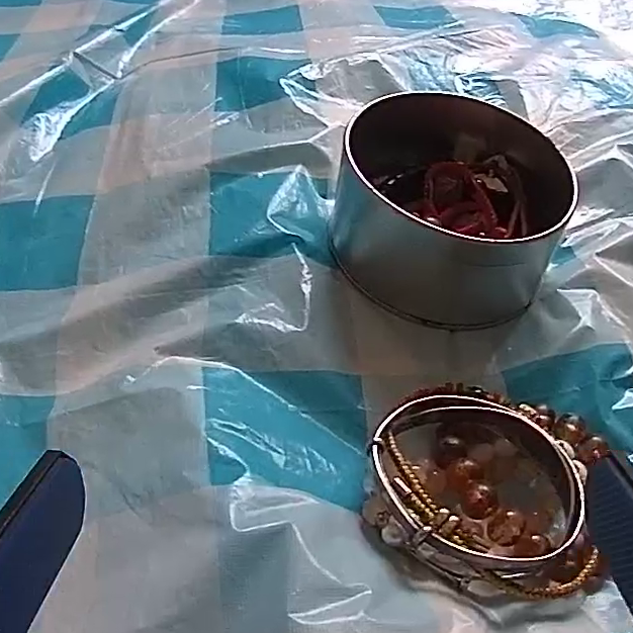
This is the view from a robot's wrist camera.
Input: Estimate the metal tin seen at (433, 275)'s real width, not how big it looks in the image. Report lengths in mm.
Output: 85
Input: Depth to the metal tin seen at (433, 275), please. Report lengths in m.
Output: 0.224
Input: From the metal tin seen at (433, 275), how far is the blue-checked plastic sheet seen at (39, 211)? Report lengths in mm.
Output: 178
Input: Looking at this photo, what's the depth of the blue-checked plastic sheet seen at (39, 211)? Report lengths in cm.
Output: 26.4
